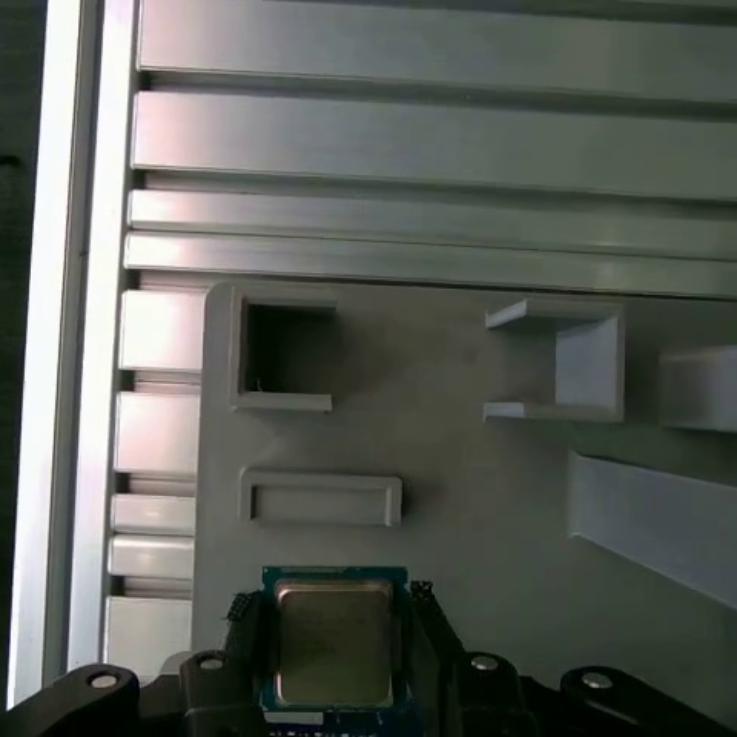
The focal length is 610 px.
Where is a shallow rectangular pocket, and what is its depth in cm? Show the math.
Location: (323, 498)
Edge pixels: (239, 495), (400, 500)
Apparent size = sqrt((400 - 239)^2 + (500 - 495)^2) = 161 px
Real size ≈ 5.8 cm
Distance = focal length * real size / apparent size = 610 * 5.8 / 161 = 22.0 cm
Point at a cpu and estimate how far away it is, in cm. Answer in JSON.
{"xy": [333, 647], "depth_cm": 14.8}
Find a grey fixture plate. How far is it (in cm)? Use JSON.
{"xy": [484, 508], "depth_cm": 22.9}
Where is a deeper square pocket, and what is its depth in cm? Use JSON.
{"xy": [286, 358], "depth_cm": 22.9}
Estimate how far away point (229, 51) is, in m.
0.240
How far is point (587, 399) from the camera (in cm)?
20.7
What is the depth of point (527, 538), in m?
0.229
